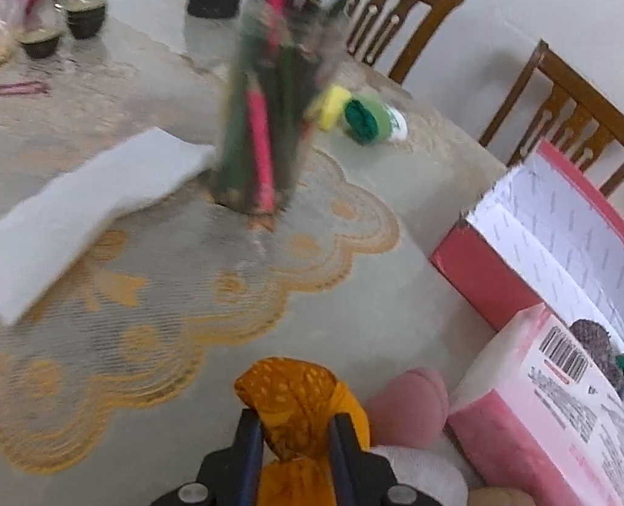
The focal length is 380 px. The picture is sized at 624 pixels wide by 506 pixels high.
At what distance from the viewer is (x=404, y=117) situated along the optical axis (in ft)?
1.43

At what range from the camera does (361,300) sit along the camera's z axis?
230 millimetres

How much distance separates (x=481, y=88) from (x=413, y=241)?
1010 mm

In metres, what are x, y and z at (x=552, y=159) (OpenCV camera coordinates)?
(0.231, -0.102, 0.303)

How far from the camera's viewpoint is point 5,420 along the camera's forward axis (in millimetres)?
122

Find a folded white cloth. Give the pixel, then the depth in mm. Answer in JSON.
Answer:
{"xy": [87, 221], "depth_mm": 188}

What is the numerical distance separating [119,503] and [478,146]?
1.734 ft

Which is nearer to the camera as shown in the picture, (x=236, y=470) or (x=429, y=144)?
(x=236, y=470)

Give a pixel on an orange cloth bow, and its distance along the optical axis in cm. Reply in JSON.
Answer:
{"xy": [292, 397], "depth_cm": 11.2}

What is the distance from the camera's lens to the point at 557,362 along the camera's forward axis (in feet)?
0.61

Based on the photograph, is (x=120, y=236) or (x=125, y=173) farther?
(x=125, y=173)

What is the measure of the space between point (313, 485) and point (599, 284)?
37.3cm

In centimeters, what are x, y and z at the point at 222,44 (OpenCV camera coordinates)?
(-11.4, -29.4, 45.1)

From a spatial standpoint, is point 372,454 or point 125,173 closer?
point 372,454

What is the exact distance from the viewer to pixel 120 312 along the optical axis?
0.18 metres

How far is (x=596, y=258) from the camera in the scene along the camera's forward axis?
307mm

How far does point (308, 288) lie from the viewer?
0.733ft

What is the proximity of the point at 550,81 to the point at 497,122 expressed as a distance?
21.1cm

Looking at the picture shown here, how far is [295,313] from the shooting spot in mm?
210
